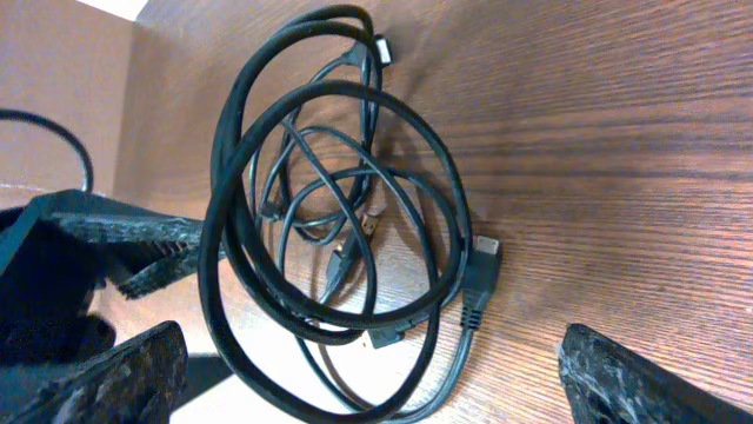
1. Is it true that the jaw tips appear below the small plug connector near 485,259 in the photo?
yes
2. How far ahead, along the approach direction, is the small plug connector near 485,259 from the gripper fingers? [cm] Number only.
8.5
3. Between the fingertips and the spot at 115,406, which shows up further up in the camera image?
the fingertips
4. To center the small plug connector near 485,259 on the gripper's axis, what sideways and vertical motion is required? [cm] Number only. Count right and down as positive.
5.3, 2.6
